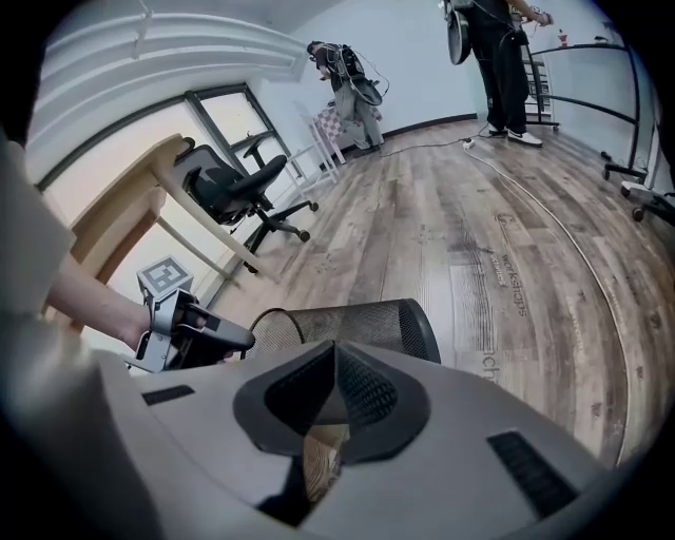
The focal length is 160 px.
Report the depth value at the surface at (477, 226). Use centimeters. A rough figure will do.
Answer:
It's roughly 44cm from the lens.
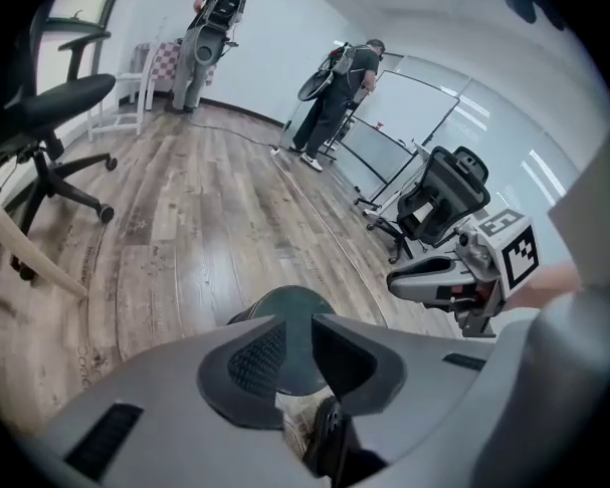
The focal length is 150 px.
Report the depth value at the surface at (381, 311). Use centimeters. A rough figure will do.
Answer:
It's roughly 81cm from the lens.
